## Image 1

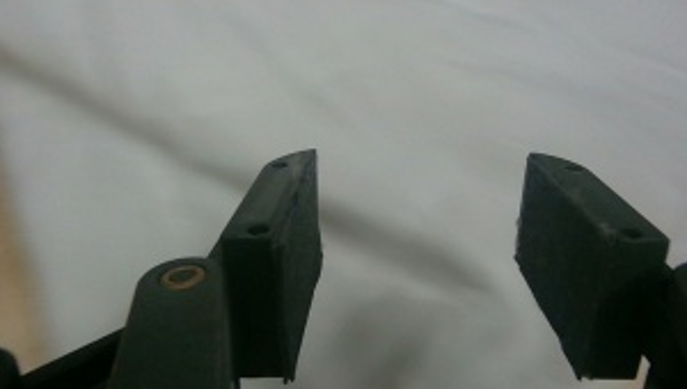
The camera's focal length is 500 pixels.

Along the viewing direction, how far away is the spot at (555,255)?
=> Roughly 3.4 inches.
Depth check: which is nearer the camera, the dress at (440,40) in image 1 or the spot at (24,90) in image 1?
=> I'd say the spot at (24,90) in image 1.
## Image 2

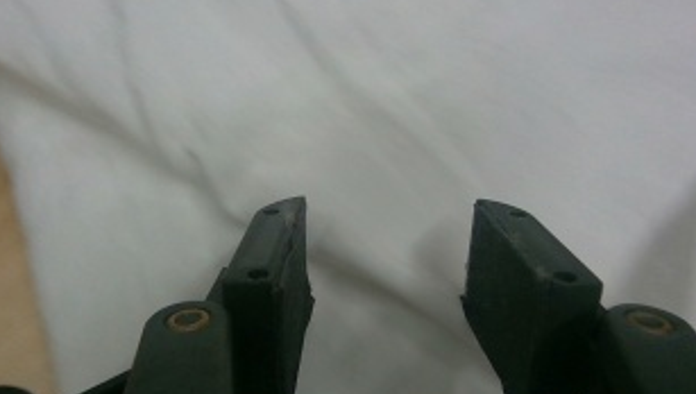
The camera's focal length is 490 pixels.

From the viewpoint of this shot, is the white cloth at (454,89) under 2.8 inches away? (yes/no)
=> No
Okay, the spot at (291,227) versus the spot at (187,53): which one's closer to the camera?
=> Pretty sure it's the spot at (291,227).
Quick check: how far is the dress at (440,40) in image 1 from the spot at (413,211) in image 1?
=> Estimated: 3.5 inches.
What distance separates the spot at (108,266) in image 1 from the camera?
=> Close to 5.9 inches.
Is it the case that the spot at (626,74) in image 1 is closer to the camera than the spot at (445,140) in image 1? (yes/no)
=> No
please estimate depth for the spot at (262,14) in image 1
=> About 8.3 inches.
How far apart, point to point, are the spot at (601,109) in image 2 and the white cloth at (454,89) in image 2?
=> About 1.8 inches apart.
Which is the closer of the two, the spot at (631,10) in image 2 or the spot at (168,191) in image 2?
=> The spot at (168,191) in image 2 is the nearer one.
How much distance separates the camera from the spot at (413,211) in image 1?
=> Its depth is about 7.0 inches.
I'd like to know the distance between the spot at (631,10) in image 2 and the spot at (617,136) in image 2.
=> roughly 2.1 inches
